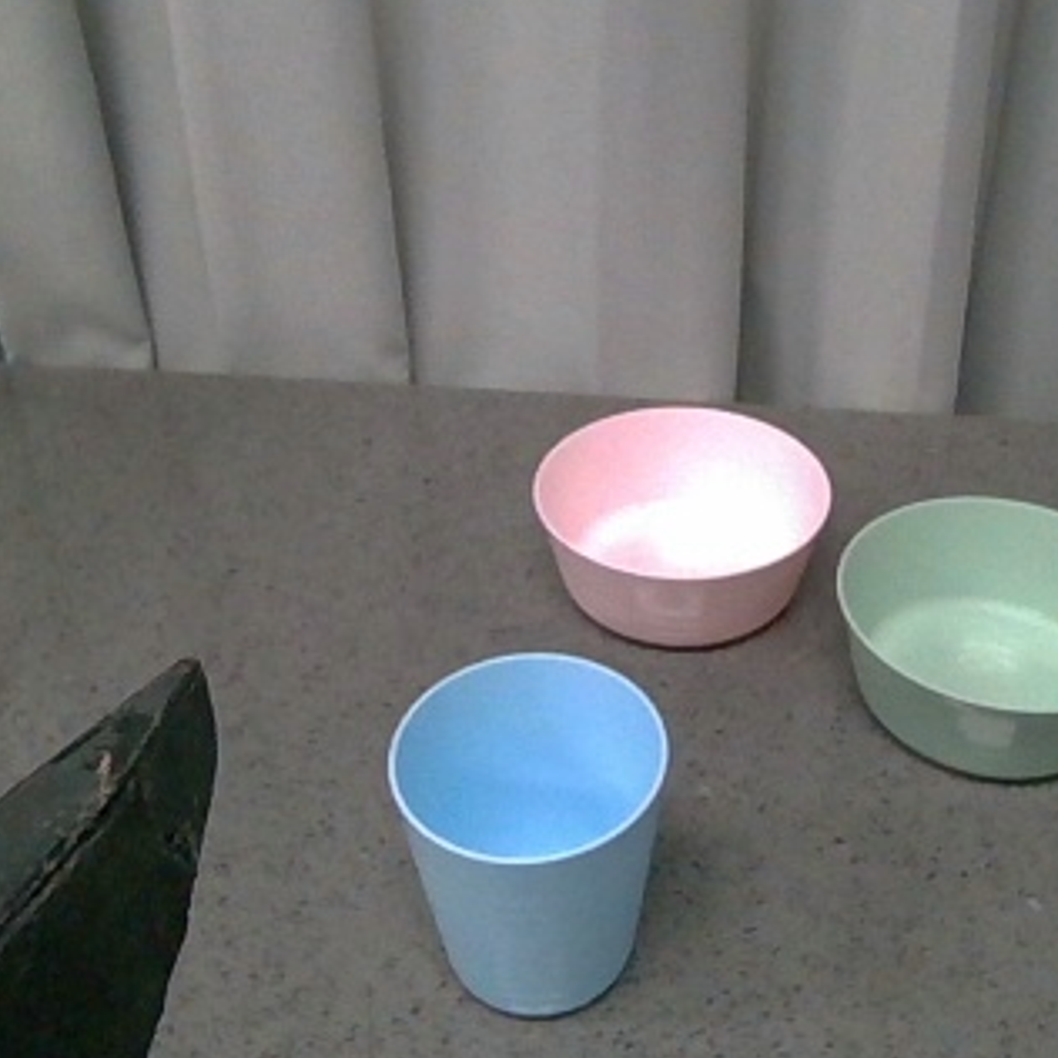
Operator: How far should the jaws open to grab the cup at [530, 765]? [centimetres] Number only.
Robot: 7.1
Operator: please estimate depth for the cup at [530, 765]
[centimetres] Number only.
Robot: 41.1
Operator: how long the cup at [530, 765] in real life
[centimetres] Number only.
Robot: 10.1
